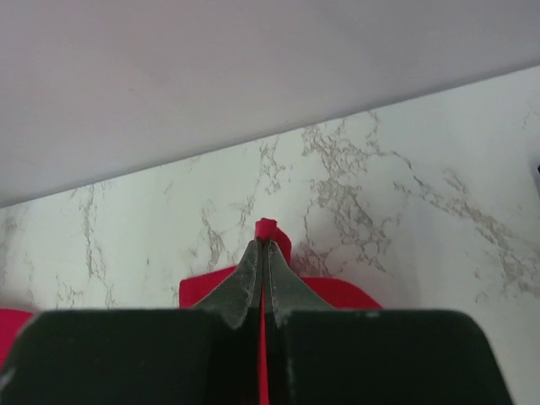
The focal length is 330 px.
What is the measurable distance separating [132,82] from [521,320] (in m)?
0.250

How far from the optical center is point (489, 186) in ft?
0.577

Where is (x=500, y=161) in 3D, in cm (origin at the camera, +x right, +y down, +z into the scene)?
(12.6, -2.3, 17.7)

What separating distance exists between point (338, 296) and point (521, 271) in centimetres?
9.0

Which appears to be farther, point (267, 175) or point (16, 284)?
point (16, 284)

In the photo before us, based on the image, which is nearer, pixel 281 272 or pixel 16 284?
pixel 281 272

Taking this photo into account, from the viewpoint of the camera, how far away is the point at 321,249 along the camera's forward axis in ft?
0.691

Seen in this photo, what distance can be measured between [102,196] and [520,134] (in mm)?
352

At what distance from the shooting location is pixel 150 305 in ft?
0.868

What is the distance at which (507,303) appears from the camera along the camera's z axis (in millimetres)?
157

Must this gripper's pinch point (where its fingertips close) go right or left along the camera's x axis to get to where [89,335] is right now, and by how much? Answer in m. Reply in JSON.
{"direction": "left", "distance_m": 0.016}

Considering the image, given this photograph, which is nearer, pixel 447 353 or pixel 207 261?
pixel 447 353

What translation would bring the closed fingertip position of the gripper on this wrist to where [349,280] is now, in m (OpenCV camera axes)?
(0.050, 0.025, 0.047)

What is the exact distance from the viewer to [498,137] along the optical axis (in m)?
0.181

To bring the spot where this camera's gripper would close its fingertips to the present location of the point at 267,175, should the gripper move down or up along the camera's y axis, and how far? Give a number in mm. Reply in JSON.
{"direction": "up", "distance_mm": 41}

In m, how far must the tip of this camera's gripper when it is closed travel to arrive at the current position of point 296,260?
0.072

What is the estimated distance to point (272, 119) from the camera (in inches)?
9.58

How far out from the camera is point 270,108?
0.230 metres

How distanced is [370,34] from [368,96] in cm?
5.1

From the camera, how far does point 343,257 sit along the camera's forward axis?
0.202 meters

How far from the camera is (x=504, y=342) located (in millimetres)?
153

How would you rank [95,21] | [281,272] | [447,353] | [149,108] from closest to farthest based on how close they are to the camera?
[447,353] → [281,272] → [95,21] → [149,108]

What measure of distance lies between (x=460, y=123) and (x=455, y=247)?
75mm

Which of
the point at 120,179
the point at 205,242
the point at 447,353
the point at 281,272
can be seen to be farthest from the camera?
the point at 120,179

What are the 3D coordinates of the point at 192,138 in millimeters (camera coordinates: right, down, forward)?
(-62, -53, 272)

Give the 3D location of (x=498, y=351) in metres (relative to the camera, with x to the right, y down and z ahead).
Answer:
(0.108, 0.069, 0.153)

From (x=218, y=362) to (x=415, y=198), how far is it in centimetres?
18.0
